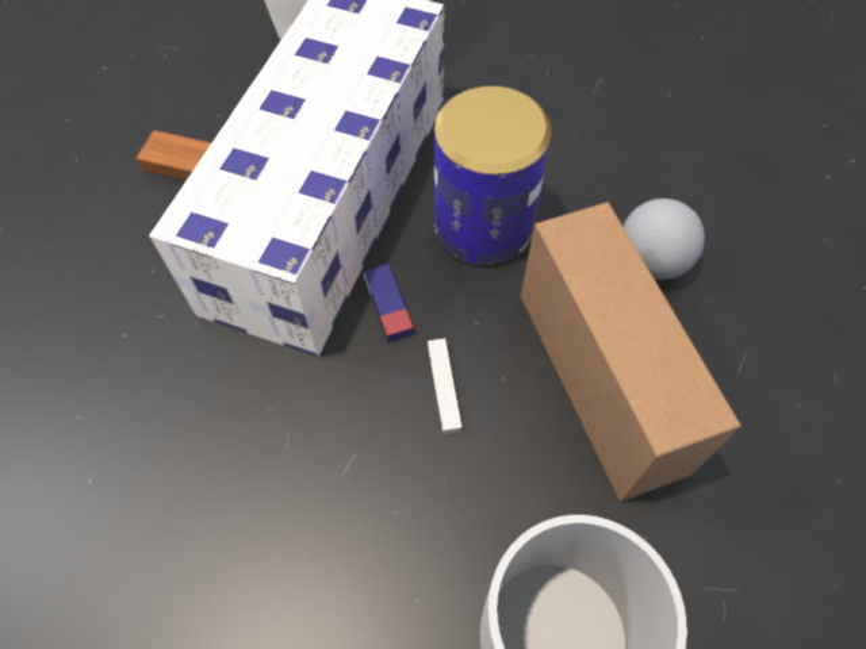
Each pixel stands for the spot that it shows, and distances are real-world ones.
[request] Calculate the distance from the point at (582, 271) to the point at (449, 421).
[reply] 12.9 cm.
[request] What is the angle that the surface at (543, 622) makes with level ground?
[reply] 0 degrees.
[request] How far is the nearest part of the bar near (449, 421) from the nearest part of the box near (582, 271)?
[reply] 6.5 cm.
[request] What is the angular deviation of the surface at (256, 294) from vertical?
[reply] 0 degrees.
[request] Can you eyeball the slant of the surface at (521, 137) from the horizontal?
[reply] 0 degrees.
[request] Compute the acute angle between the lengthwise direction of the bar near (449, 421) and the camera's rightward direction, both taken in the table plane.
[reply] 81 degrees.
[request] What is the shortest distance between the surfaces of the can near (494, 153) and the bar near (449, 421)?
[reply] 6.8 cm.
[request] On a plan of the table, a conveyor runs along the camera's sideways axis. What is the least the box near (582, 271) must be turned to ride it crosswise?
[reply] 19 degrees.
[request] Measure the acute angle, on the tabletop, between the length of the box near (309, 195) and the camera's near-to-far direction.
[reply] 21 degrees.
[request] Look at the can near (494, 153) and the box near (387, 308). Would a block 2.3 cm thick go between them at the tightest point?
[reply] Yep.
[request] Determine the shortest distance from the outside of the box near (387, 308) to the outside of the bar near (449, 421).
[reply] 1.4 cm.
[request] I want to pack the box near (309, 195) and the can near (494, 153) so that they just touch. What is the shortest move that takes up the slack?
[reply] 3.5 cm.
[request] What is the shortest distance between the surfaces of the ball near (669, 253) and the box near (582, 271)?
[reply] 2.5 cm.
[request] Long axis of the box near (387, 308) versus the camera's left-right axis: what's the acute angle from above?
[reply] 71 degrees.
